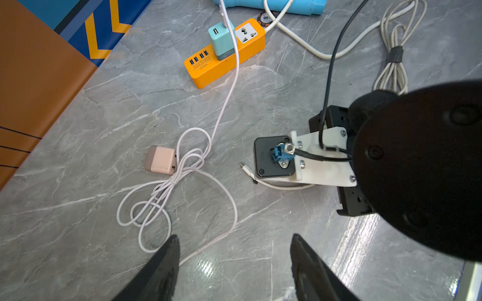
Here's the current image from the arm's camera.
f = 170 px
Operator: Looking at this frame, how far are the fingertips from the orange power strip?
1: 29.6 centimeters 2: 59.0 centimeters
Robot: 1
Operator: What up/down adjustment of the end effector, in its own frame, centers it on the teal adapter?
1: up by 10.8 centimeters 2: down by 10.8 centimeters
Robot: 1
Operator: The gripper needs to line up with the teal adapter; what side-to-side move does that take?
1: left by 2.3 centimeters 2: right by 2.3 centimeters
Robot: 1
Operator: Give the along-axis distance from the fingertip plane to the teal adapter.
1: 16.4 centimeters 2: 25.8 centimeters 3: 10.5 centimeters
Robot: 2
